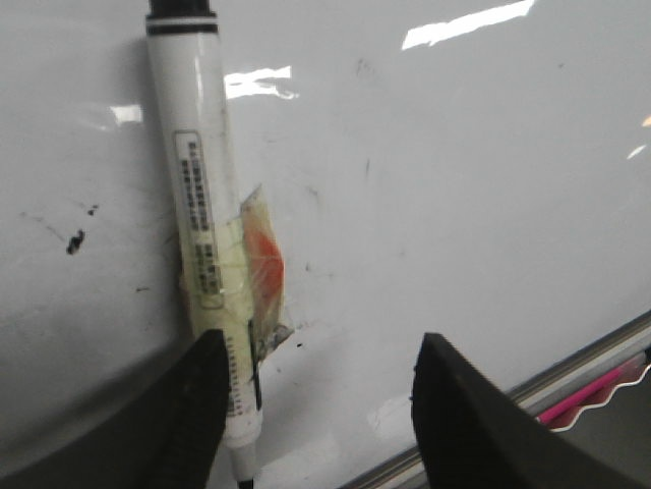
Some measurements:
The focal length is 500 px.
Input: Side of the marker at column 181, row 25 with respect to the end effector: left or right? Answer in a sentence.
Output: Measured against the claw, the marker at column 181, row 25 lies left.
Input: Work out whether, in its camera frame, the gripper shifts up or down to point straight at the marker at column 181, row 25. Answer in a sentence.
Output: To aim directly at the marker at column 181, row 25, the end effector must shift, in its own camera frame, up.
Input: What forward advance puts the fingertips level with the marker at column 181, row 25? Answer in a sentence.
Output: Ignoring sideways offset, the marker at column 181, row 25 is ahead of the fingertips along the gripper's axis by 0.6 cm.
